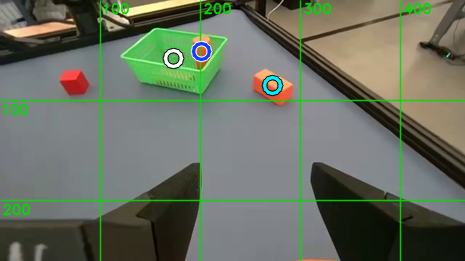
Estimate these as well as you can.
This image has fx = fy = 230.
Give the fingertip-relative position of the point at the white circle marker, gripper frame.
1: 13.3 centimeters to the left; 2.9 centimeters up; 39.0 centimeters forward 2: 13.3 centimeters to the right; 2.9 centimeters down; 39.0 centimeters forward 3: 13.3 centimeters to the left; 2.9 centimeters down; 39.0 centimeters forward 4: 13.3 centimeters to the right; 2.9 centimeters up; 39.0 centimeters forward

1

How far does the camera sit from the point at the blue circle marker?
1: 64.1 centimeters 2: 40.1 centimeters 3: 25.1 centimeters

2

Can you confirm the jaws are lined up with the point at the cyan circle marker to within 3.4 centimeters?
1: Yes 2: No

2

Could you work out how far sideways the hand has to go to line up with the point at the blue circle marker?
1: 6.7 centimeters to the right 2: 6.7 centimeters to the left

2

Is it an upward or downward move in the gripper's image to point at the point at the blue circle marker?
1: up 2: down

1

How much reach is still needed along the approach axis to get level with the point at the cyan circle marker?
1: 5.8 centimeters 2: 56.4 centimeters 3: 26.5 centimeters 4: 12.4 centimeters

3

